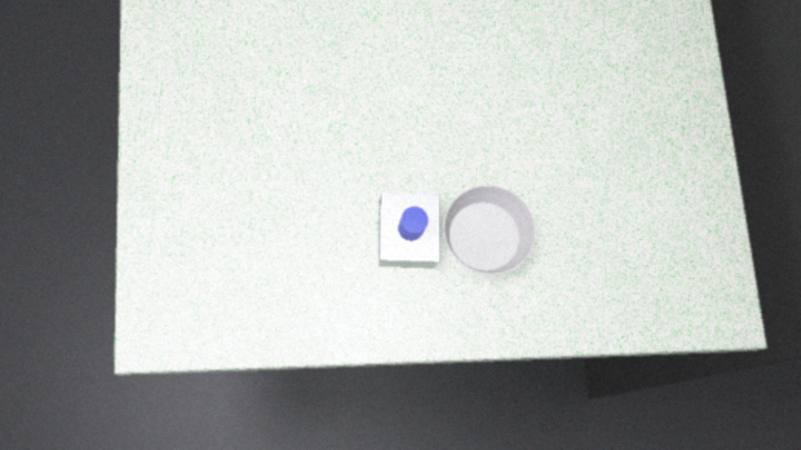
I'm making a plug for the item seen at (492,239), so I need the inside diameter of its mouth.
roughly 11.6 centimetres
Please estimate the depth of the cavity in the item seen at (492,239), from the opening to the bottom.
roughly 3.6 centimetres
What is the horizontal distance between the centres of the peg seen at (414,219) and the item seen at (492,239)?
roughly 10.2 centimetres
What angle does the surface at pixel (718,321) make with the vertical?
roughly 90°
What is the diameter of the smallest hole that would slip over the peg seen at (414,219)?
roughly 3.4 centimetres
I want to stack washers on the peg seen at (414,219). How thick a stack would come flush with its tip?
roughly 4.4 centimetres
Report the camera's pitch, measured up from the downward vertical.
roughly 16°
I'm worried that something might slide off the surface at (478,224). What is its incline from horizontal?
roughly 0°
